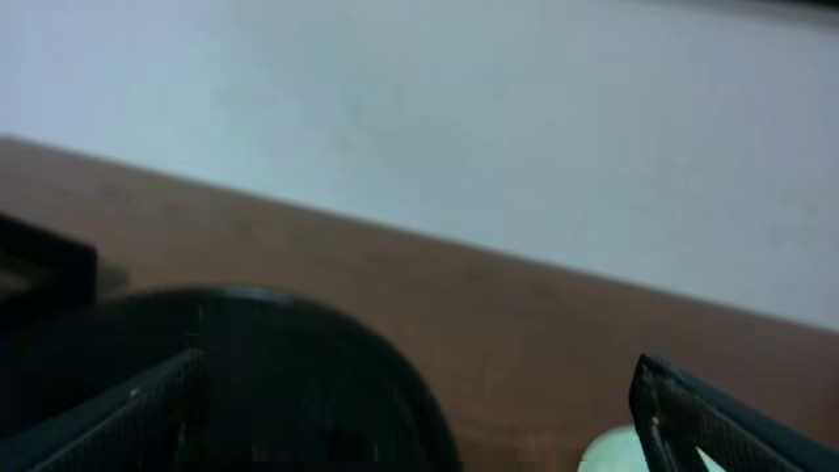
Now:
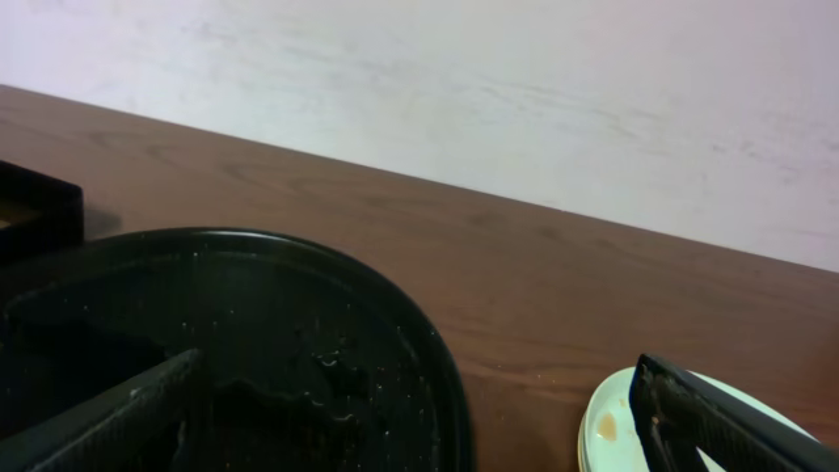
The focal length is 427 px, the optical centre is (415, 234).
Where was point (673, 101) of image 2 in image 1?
[656, 166]
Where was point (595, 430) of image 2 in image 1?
out of view
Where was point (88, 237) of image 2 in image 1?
[99, 295]
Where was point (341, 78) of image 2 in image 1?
[345, 142]
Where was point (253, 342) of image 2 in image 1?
[255, 404]
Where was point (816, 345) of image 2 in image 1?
[807, 406]
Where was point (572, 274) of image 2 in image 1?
[565, 332]
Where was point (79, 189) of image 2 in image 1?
[93, 251]
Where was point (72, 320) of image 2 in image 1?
[83, 381]
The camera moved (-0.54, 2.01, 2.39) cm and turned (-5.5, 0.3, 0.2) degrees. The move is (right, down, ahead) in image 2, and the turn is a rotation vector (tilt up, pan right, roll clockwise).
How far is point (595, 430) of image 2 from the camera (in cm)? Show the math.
Same point in image 1: out of view, so can't triangulate
Depth by eye ≈ 28.8 cm
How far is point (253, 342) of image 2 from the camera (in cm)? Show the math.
Same point in image 1: (255, 404)
Lens distortion: small
Without the rotation = (255, 404) rotated by (5.5, -0.3, -0.2) degrees = (258, 359)
Parallax in y = 359 - 342 = 17 px
Pixels from centre = 359 - 234 = 125 px
Depth = (focal length × move down - pixels from centre × move ahead) / parallax = (427 × 2.01 - 125 × 2.39) / 17 = (858.27 - 298.75) / 17 = 559.52 / 17 = 32.9 cm
